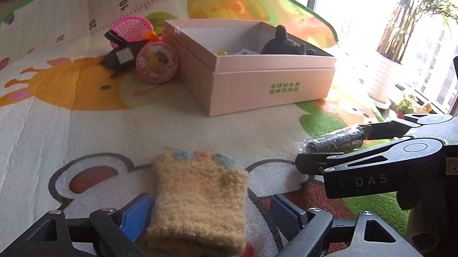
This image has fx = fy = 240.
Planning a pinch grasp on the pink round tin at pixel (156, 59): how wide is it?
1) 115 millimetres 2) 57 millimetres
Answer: 2
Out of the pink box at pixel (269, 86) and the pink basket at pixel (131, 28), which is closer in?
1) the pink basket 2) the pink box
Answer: 2
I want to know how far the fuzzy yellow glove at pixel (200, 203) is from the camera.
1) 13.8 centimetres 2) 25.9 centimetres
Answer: 1
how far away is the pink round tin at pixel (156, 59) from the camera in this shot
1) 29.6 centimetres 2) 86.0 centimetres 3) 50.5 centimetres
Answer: 1
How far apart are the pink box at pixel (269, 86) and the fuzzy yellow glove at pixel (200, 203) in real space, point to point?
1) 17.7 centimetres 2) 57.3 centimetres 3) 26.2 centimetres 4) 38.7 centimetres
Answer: 1
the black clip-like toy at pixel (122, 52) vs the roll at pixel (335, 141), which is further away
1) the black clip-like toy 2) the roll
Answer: 1
